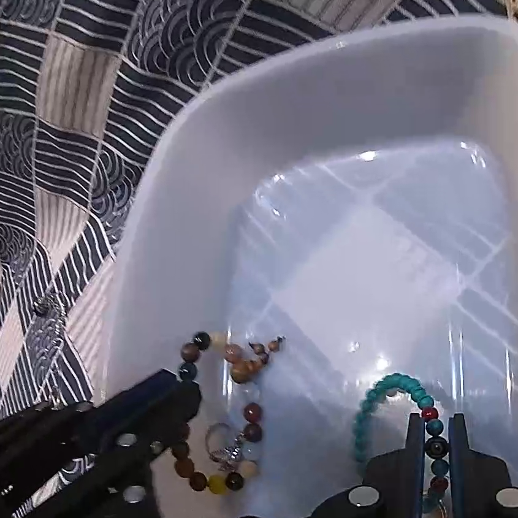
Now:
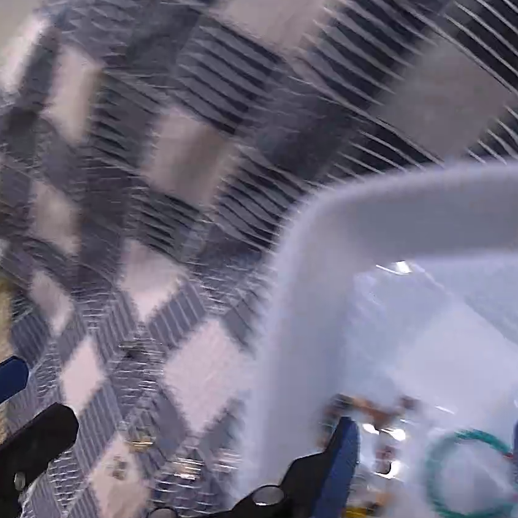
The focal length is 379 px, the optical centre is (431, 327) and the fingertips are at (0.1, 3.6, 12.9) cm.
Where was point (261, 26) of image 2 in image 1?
out of view
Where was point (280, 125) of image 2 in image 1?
[164, 27]
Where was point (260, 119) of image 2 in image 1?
[144, 25]
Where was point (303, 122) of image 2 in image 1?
[188, 17]
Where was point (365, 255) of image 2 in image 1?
[258, 160]
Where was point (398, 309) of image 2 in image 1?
[300, 221]
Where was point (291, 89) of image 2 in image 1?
out of view
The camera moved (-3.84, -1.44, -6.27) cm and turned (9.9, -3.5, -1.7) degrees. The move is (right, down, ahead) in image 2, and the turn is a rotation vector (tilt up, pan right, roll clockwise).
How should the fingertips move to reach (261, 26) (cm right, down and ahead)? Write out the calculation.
Same point in image 1: out of view, so can't triangulate
Depth by eye: about 16.8 cm
Right of the camera: about -11.0 cm
Down from the camera: about -19.5 cm
Offset = (right, down, depth) - fingertips = (-11.0, -19.5, 16.8) - (0.1, 3.6, 12.9) = (-11.1, -23.1, 3.9) cm
Would the fingertips close on that exact spot? no
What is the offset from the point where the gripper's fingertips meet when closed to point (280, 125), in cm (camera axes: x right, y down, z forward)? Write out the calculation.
Same point in image 1: (164, 27)
Lens distortion: too large to triangulate
Depth by eye: about 22.1 cm
Right of the camera: about -10.5 cm
Down from the camera: about -14.0 cm
Offset = (right, down, depth) - fingertips = (-10.5, -14.0, 22.1) - (0.1, 3.6, 12.9) = (-10.6, -17.6, 9.2) cm
Would the fingertips close on that exact spot? no
